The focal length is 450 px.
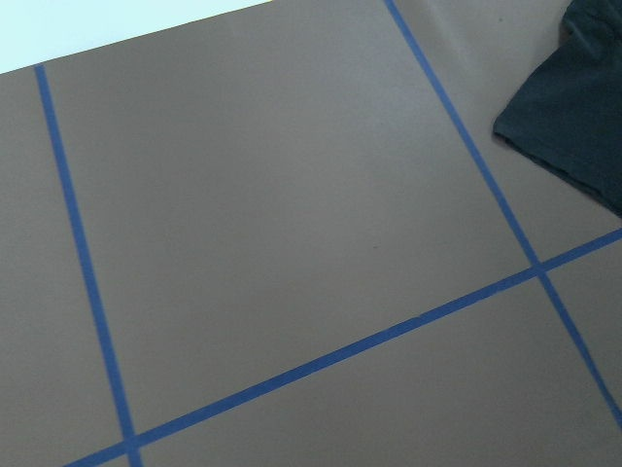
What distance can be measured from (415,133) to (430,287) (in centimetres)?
16.8

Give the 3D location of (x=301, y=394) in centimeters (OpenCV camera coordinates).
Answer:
(-0.8, 13.8, 39.6)

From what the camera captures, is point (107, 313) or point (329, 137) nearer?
point (107, 313)

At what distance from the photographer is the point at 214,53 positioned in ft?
1.649

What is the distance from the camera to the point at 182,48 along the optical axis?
1.647ft

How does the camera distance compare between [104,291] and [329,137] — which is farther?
[329,137]

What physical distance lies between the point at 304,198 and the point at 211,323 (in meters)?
0.150

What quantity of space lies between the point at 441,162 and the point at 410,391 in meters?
0.234

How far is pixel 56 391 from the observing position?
1.255ft

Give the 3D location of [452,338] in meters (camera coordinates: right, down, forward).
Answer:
(0.131, 0.095, 0.420)

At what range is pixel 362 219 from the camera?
45.2 cm

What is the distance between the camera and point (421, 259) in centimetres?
44.3

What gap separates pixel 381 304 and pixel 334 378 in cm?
8.1

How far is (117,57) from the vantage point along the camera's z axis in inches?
19.40

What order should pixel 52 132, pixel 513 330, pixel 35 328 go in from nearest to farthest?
pixel 35 328 → pixel 513 330 → pixel 52 132

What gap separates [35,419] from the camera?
1.228ft

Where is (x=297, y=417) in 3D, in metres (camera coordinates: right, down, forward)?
(-0.012, 0.156, 0.389)

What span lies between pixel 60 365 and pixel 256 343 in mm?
168

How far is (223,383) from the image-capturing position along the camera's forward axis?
39.4 centimetres

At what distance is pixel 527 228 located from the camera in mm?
461

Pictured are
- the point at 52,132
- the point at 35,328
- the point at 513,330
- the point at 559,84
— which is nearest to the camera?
the point at 35,328

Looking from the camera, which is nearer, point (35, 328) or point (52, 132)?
point (35, 328)

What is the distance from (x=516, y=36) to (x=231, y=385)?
50.8cm
